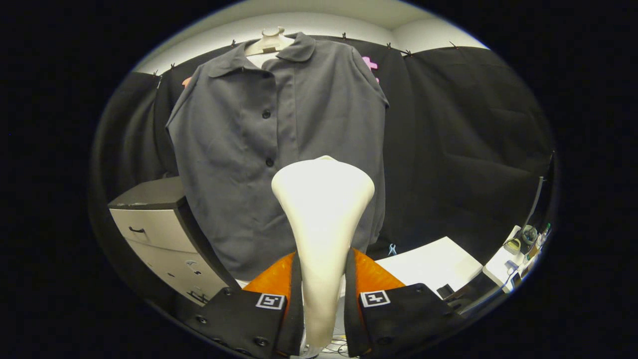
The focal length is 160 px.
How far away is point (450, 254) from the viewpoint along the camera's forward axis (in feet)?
1.941

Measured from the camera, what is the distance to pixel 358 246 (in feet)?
1.182

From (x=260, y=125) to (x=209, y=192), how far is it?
0.596 ft

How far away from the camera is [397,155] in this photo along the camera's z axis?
1.009 m

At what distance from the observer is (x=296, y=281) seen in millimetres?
87

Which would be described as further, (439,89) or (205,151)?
(439,89)

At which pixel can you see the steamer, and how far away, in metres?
(323,209), 0.141 metres

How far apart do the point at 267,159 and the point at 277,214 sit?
0.399ft

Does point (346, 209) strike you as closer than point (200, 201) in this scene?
Yes

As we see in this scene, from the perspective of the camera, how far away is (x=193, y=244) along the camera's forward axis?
0.289 metres

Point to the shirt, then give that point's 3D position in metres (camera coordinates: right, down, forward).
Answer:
[234, 149], at (-0.163, -0.077, 0.264)

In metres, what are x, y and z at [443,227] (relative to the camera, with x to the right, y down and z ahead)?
(0.921, 0.361, 0.963)

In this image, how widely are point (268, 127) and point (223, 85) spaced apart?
161 mm

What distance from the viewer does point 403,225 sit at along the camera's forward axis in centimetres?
117.5

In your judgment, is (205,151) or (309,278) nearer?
(309,278)

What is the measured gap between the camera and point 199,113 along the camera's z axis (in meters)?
0.225

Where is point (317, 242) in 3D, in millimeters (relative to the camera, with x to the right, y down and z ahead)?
(-5, 52, 125)

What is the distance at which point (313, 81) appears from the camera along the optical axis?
0.823 ft

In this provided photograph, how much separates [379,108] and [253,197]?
302 millimetres
